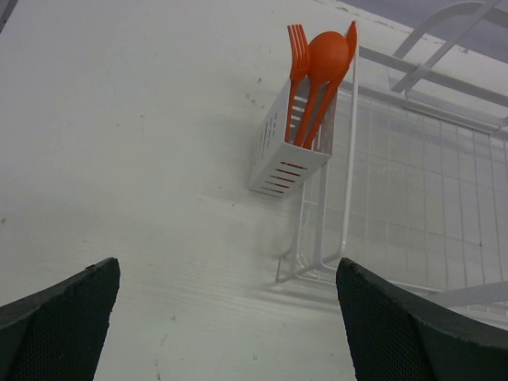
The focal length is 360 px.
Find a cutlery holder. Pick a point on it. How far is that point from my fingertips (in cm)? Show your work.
Where the fingertips would meet: pixel (223, 283), depth ≈ 14.8 cm
Cutlery holder: pixel (283, 165), depth ≈ 35.2 cm
Ahead = object depth - fingertip depth = 35.2 - 14.8 = 20.4 cm
Right of the fingertips ≈ 4.8 cm
Down from the fingertips ≈ -8.2 cm
Distance = sqrt(ahead^2 + right^2 + down^2) = sqrt(20.4^2 + 4.8^2 + (-8.2)^2) = 22.5 cm
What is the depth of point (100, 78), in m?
0.421
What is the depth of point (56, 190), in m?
0.369
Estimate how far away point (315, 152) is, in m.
0.322
